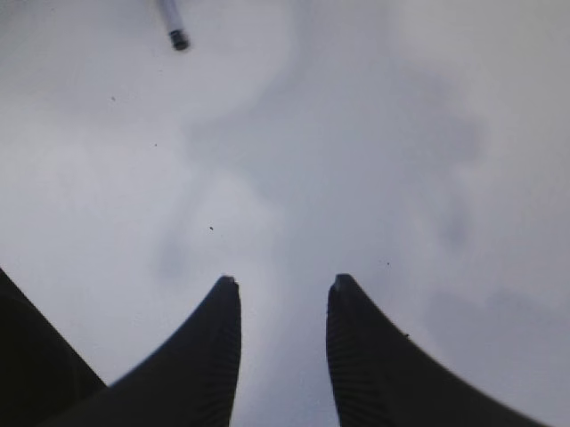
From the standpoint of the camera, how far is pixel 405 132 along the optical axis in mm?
245

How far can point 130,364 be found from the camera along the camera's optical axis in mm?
249

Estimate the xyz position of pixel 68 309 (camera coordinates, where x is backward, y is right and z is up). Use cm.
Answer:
(-25.1, -12.4, -6.4)

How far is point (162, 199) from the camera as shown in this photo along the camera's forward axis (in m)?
0.250

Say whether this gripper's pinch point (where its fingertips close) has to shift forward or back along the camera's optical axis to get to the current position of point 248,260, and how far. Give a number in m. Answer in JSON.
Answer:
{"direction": "forward", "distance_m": 0.126}

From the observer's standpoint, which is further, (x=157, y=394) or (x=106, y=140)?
(x=106, y=140)

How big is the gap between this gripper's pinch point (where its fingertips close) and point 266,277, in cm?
12.7

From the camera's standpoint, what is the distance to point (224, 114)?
249mm

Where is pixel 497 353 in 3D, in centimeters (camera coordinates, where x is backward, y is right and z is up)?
(-24.0, 11.5, -8.6)

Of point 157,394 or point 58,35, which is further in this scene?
point 58,35

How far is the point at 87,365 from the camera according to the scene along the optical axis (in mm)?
254

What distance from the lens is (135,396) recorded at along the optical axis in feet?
0.218

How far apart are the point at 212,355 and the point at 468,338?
0.667 feet

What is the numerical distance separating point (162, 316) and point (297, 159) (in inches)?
4.60

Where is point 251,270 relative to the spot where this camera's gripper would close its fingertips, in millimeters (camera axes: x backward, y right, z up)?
(-126, -19, -17)

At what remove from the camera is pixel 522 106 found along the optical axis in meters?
0.243

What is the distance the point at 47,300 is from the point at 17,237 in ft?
0.131

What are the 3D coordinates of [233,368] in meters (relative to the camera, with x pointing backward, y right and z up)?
(-0.104, -0.013, -0.041)

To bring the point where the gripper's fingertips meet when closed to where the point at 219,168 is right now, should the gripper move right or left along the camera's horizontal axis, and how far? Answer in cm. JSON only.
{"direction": "left", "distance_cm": 3.7}

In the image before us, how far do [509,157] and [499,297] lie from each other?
0.077 meters

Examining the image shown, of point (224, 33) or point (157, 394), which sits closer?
point (157, 394)

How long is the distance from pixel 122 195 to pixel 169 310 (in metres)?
0.071

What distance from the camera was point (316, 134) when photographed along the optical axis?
0.247m

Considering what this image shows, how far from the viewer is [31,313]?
0.259m

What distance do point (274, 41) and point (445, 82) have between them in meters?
0.098
